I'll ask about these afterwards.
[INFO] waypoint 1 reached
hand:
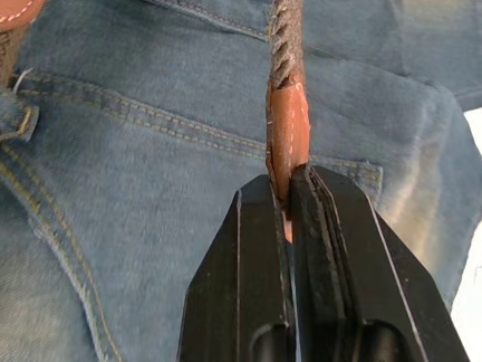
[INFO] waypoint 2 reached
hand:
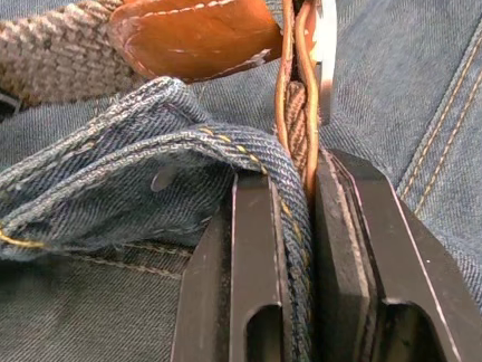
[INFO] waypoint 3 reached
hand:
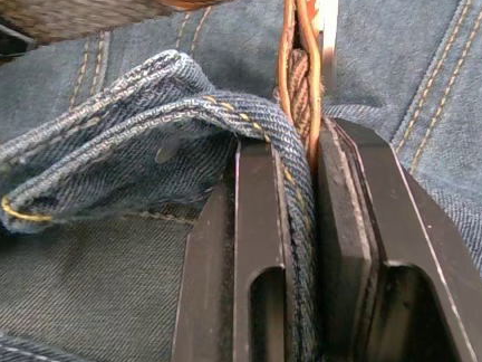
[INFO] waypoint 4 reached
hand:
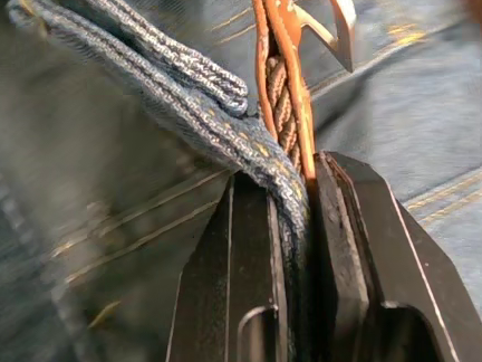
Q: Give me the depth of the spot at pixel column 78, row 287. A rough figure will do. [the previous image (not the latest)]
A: Approximately 11 cm.
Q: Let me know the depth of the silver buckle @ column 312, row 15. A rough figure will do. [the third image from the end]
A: About 10 cm from the camera.
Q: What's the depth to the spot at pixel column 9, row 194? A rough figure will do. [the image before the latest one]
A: Maybe 9 cm.
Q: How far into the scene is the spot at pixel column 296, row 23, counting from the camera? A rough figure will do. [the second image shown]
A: I'd say 9 cm.
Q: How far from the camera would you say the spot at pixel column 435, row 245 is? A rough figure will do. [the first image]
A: Around 38 cm.
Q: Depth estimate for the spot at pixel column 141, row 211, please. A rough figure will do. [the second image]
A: It's 10 cm away.
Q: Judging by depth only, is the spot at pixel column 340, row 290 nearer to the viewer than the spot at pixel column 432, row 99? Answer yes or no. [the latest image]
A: Yes
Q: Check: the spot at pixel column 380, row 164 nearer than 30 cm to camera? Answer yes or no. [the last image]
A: Yes
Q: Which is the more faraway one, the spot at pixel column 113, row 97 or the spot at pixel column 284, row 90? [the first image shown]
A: Farther: the spot at pixel column 113, row 97
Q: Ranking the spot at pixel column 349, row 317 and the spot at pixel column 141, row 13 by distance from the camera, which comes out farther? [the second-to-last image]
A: The spot at pixel column 141, row 13 is the more distant one.
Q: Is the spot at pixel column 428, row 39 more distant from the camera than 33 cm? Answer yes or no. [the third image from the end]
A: No
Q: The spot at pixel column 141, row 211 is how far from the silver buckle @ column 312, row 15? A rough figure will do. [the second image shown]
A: approx 6 cm
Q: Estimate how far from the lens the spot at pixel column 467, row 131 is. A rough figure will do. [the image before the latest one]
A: The camera is 13 cm from the spot at pixel column 467, row 131.
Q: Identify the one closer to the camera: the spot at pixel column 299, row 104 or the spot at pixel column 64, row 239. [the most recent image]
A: The spot at pixel column 299, row 104 is in front.
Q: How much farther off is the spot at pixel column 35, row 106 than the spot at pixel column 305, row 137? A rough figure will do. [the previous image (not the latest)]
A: It's 8 cm farther away.
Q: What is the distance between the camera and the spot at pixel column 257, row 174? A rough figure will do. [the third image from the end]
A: The spot at pixel column 257, row 174 sits about 7 cm away.
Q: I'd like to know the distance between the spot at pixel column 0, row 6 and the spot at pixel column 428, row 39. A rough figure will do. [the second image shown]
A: Around 20 cm, point to point.
